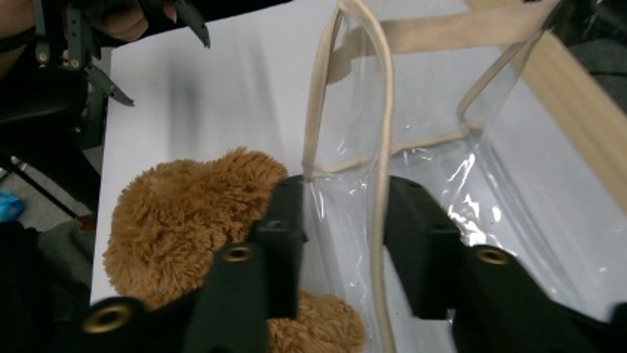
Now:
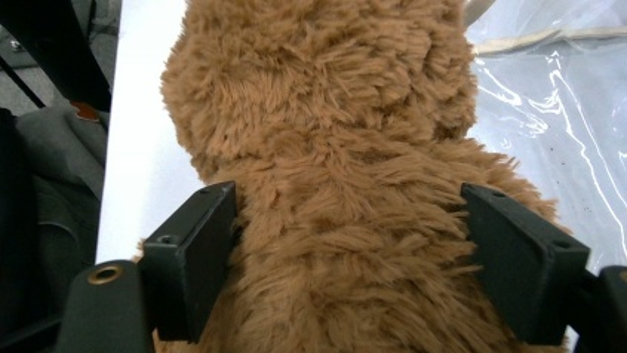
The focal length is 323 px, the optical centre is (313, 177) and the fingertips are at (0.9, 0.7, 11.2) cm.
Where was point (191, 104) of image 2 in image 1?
[113, 277]
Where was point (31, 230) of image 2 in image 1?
[48, 327]
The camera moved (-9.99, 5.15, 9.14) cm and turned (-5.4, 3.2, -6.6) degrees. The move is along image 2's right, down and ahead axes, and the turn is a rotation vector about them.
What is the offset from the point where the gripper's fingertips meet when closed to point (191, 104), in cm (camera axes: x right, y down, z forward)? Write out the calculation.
Match in image 1: (113, 277)
Lens distortion: small
Corrected for the turn = (113, 277) rotated by (5.4, -3.2, 6.6) degrees = (83, 223)
Shift in y = 223 − 104 = 119 px
Pixels from centre = 223 − 177 = 46 px
Depth = (focal length × move down − pixels from centre × move ahead) / shift = (323 × 5.15 − 46 × 9.14) / 119 = (1663.45 − 420.44) / 119 = 1243.01 / 119 = 10.4 cm
Right of the camera = (x − centre x) × depth / focal length = (191 − 313) × 10.4 / 323 = -3.9 cm
Down from the camera = (y − centre y) × depth / focal length = (104 − 177) × 10.4 / 323 = -2.4 cm
Offset = (right, down, depth) − fingertips = (-3.9, -2.4, 10.4) − (0.9, 0.7, 11.2) = (-4.8, -3.1, -0.8) cm
Would the fingertips close on that exact spot? no
